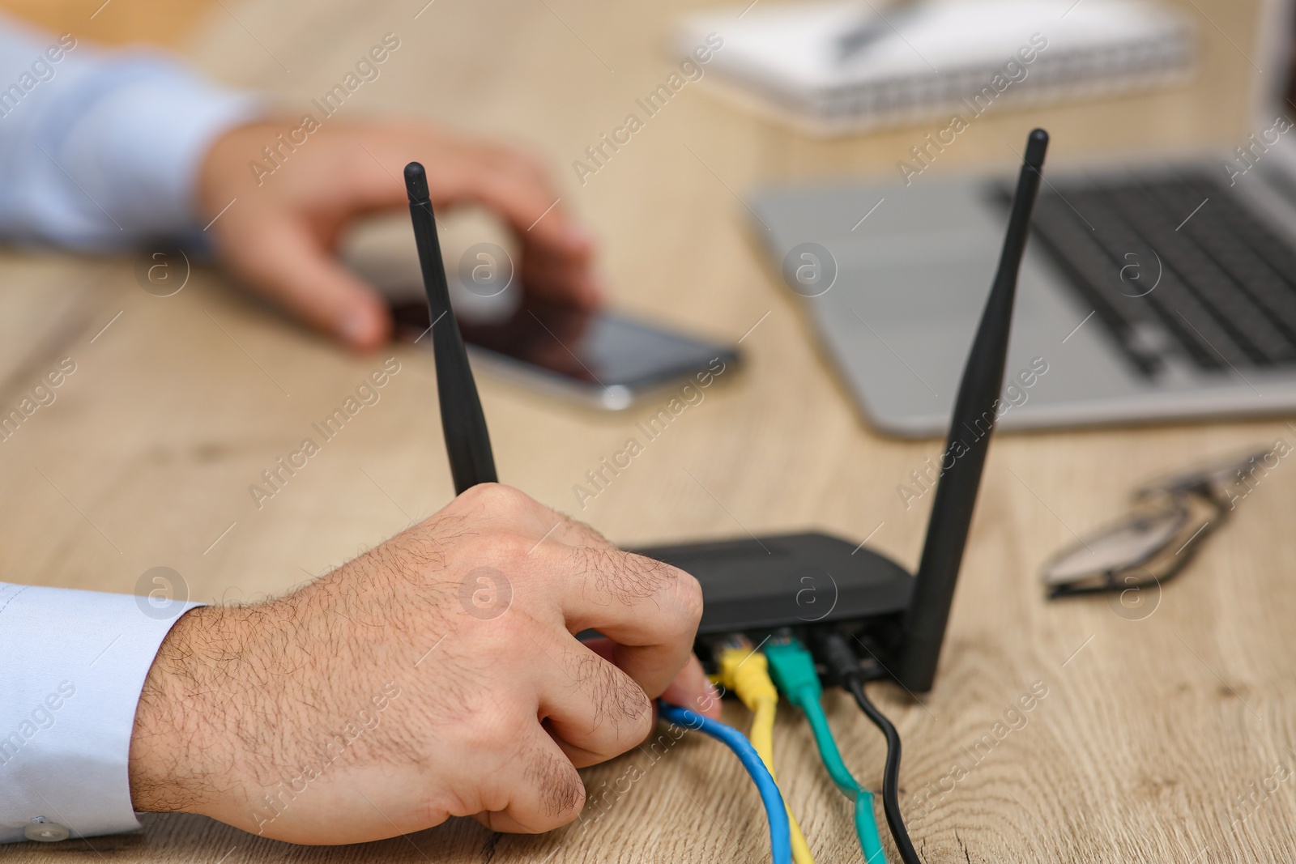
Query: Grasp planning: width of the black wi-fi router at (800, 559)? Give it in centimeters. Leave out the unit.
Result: 17.0
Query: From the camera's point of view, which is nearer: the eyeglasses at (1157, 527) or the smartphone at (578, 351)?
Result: eyeglasses
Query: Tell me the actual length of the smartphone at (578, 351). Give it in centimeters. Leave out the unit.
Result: 13.9
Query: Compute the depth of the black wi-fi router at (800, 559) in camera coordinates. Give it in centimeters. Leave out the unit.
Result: 51.3
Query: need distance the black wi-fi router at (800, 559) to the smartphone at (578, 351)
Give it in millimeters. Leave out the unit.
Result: 200
